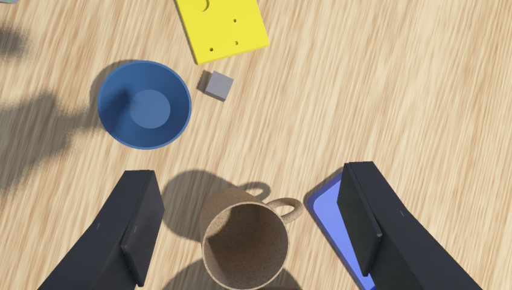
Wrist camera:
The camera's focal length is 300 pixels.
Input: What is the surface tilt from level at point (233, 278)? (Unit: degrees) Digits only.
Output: 90
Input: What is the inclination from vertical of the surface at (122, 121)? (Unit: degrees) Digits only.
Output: 31
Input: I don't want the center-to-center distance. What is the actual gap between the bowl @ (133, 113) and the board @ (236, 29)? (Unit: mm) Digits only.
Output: 45
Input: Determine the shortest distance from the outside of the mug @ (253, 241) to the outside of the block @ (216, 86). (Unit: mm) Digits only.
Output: 112
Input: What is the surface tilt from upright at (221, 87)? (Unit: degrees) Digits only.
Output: 90
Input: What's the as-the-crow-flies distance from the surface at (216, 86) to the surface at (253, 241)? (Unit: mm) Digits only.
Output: 203
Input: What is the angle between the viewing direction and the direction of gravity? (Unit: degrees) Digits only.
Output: 13
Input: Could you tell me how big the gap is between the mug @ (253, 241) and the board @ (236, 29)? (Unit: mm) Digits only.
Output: 163
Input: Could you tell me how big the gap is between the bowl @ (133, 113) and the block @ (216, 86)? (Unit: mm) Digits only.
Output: 26
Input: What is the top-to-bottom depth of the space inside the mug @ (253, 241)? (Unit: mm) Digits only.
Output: 109
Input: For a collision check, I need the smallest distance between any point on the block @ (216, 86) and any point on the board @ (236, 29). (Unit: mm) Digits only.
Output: 16
